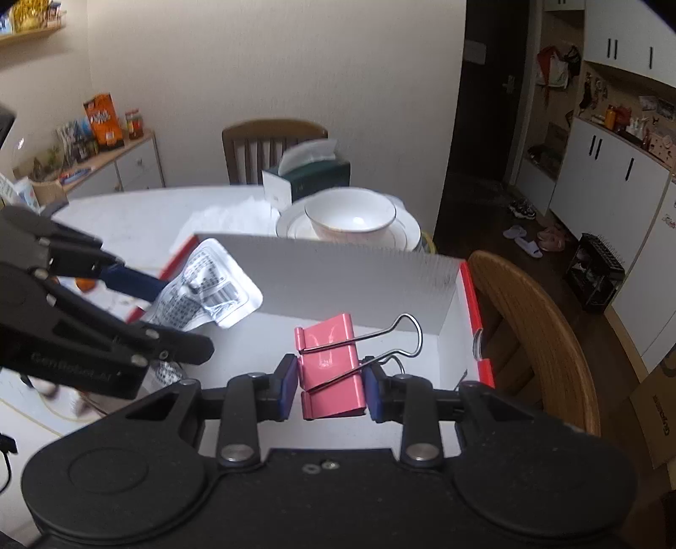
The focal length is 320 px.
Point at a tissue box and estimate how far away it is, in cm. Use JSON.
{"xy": [311, 178], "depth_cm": 51.9}
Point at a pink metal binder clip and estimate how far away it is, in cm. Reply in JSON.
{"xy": [329, 362], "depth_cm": 14.1}
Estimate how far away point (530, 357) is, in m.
0.368
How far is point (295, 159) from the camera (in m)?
0.516
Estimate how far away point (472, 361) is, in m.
0.213
